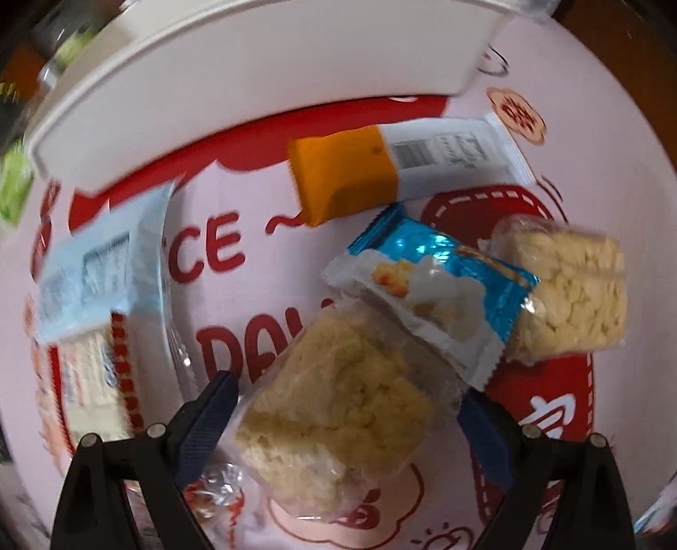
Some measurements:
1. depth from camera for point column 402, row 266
100 millimeters
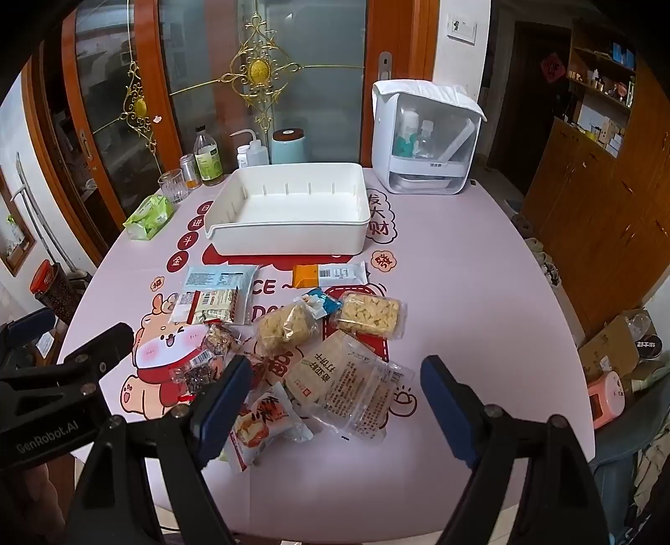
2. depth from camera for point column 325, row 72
521 millimeters
